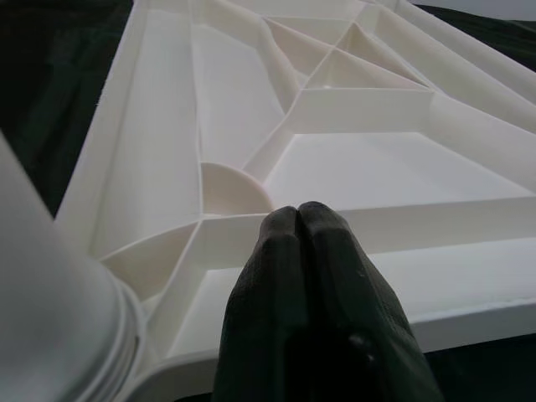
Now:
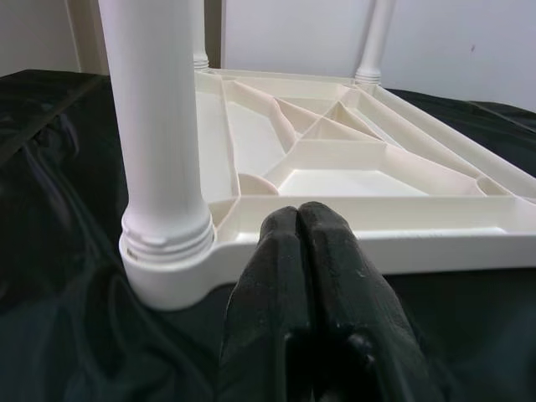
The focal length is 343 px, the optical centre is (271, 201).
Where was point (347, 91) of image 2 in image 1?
[363, 7]
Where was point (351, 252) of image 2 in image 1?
on the gripper
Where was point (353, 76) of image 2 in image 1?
out of view
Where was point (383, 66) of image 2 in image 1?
out of view
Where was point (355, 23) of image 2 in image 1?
out of view
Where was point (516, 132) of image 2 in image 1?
out of view
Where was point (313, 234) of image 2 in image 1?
on the gripper
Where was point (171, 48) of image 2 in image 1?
out of view
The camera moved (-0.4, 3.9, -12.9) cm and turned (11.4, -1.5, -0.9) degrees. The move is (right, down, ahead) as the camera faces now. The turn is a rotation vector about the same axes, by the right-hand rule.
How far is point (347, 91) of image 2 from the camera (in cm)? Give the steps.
In image 1: (363, 7)
Lens distortion: small
With the camera's turn undone = (363, 7) rotated by (-11.4, 1.5, 0.9) degrees = (367, 89)
Shift in x = 367 − 347 = 20 px
Pixels from centre = 367 − 271 = 96 px
Depth = (focal length × move right − pixels from centre × move ahead) ÷ shift = (343 × (-0.4) − 96 × (-12.9)) ÷ 20 = (-137.2 − (-1238.4)) ÷ 20 = 1101.2 ÷ 20 = 55.1 cm
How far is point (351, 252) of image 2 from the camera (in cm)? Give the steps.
In image 1: it moves with the camera, so can't triangulate
Depth ≈ 6.9 cm
